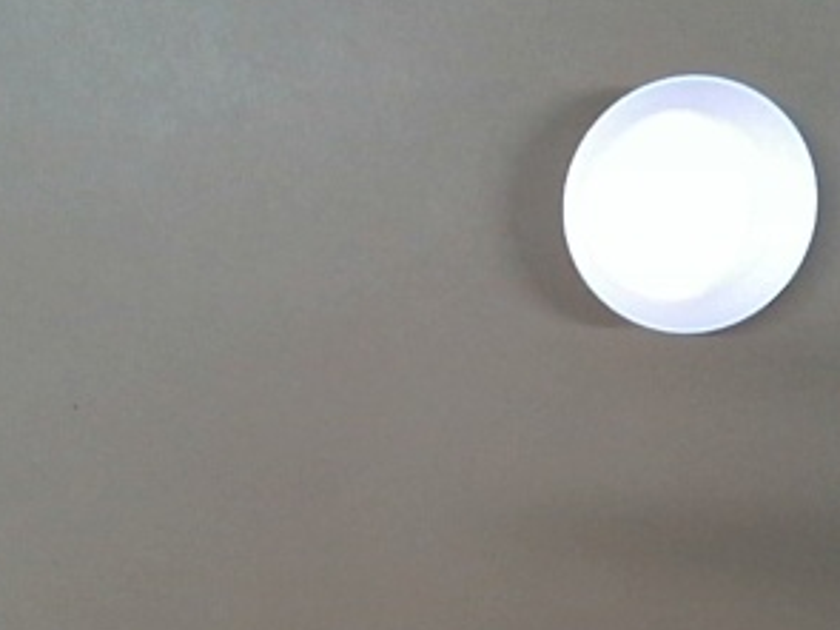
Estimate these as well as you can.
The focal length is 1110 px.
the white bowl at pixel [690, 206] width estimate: 0.127 metres
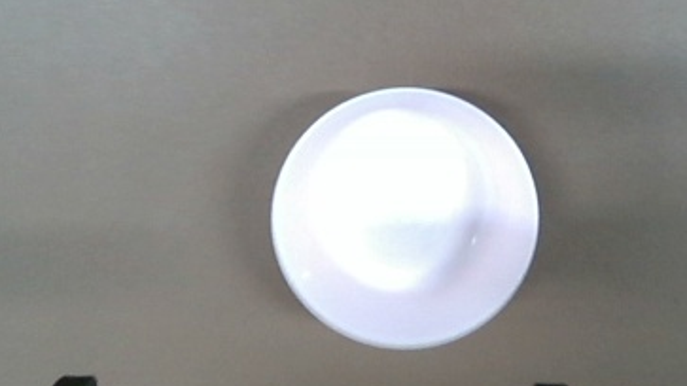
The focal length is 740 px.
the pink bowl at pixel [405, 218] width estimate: 0.130 metres
